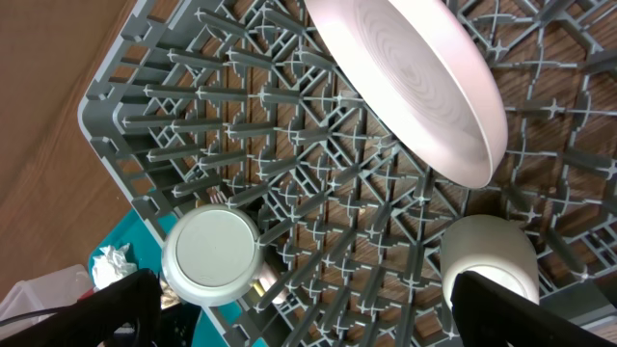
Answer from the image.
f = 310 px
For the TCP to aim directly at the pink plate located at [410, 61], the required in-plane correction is 9 cm to the right and 5 cm up.
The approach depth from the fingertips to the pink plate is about 21 cm.
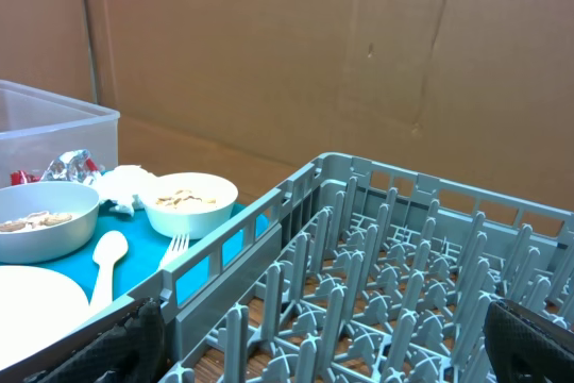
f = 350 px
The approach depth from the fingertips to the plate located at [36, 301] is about 16 cm.
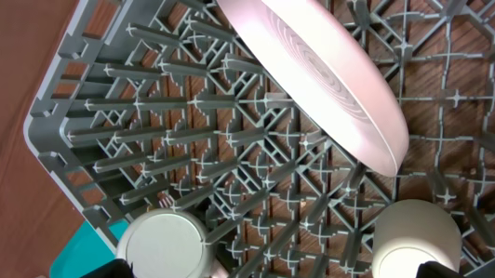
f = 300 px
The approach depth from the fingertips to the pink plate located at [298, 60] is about 24 cm.
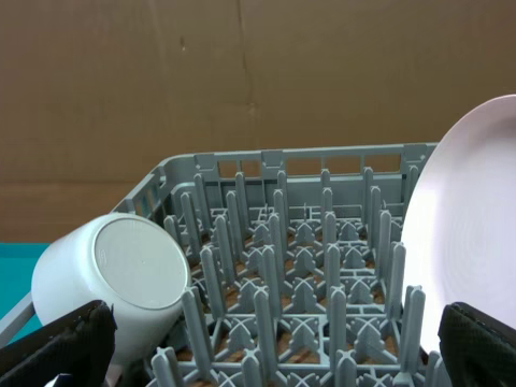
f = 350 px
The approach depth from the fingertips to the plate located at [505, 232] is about 13 cm.
